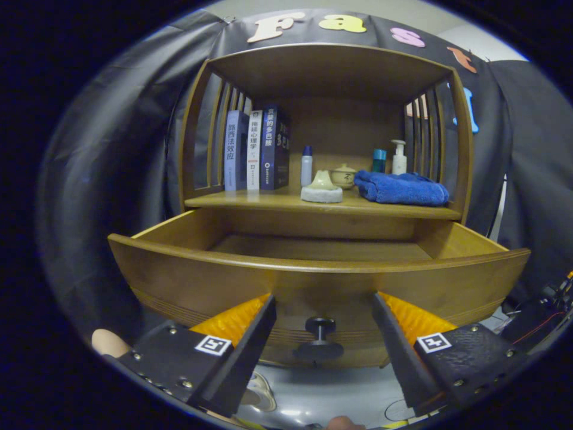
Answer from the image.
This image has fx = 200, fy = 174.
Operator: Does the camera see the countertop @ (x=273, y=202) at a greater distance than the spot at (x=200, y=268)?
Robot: Yes
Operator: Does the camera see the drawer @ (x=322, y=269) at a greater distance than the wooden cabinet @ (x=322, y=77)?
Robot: No
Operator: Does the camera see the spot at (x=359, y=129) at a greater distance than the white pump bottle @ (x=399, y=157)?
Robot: Yes
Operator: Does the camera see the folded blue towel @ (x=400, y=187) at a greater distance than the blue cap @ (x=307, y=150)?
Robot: No
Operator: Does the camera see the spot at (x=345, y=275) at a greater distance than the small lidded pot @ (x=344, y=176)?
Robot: No
